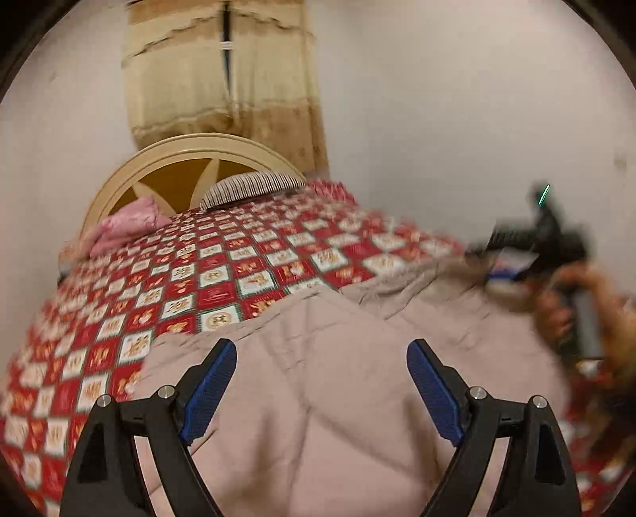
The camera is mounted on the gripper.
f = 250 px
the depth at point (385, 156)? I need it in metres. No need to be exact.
Estimated at 1.8 m.
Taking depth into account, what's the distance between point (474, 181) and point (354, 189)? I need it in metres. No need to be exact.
Around 1.1 m.
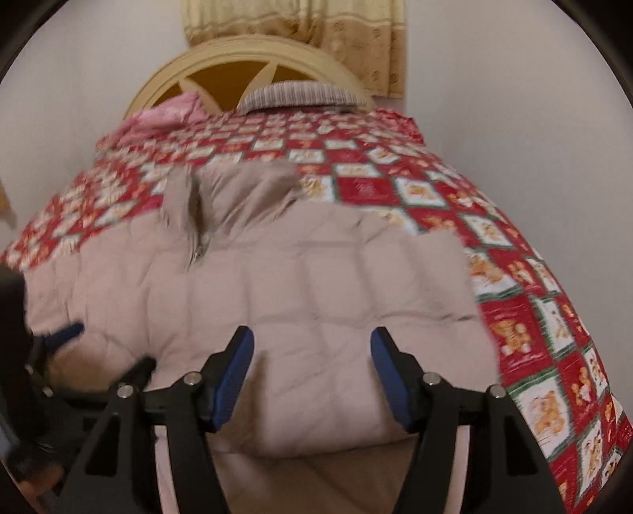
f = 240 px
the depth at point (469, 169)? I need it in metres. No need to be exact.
Estimated at 1.3 m.
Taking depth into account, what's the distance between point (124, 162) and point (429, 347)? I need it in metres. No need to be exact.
Around 1.0 m.
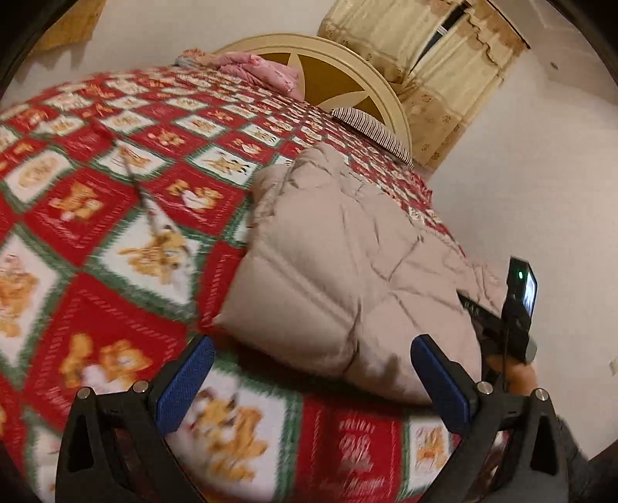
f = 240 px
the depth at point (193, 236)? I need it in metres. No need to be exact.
Estimated at 0.2 m.
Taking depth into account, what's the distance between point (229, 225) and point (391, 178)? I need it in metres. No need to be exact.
Around 0.8 m.
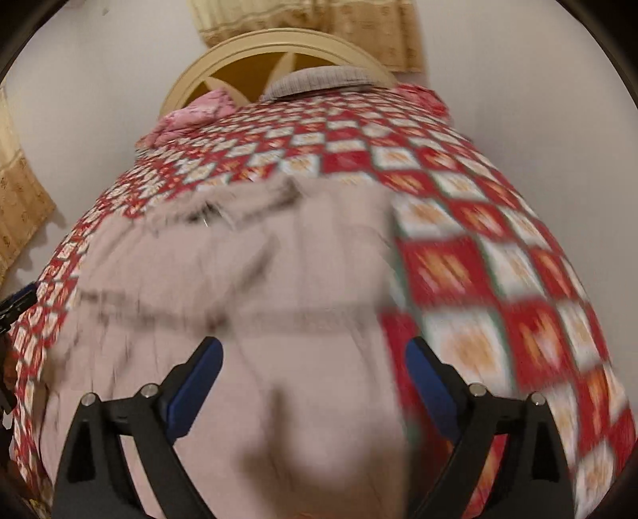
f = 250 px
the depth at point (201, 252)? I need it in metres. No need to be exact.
Estimated at 0.3 m.
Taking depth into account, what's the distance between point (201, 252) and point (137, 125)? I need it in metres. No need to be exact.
Around 2.2 m.
